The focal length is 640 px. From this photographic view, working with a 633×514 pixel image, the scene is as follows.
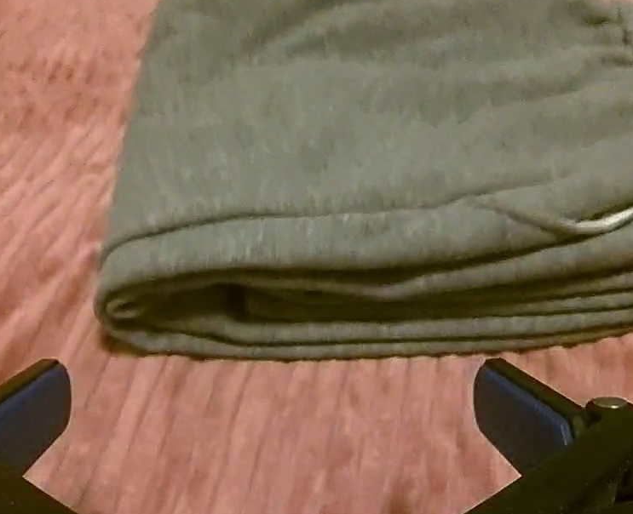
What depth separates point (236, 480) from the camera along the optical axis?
22.7 centimetres

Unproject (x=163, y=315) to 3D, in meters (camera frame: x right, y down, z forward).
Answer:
(-0.061, 0.024, 0.250)

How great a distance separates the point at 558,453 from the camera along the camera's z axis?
0.083m

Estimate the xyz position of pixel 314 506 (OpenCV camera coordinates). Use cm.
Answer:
(0.0, 9.2, 22.2)

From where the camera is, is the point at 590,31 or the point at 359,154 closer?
the point at 359,154

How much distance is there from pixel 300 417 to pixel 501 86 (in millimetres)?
187

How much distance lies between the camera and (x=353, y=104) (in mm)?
296

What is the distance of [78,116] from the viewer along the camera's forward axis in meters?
0.359

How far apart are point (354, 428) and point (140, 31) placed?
0.312 m

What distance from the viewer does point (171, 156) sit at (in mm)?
273

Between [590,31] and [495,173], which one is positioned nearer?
[495,173]

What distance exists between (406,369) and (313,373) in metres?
0.039

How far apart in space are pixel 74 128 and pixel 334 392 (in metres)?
0.221

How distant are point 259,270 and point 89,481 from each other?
0.104 meters

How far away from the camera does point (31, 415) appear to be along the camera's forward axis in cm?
11.1

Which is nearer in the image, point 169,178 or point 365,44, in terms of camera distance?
point 169,178

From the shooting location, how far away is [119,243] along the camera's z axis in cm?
24.1

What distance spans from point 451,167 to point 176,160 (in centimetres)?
11.8

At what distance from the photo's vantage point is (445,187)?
0.253 metres

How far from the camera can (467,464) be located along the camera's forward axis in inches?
9.27

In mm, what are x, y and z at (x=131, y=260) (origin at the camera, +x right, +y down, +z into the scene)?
(-69, 2, 233)
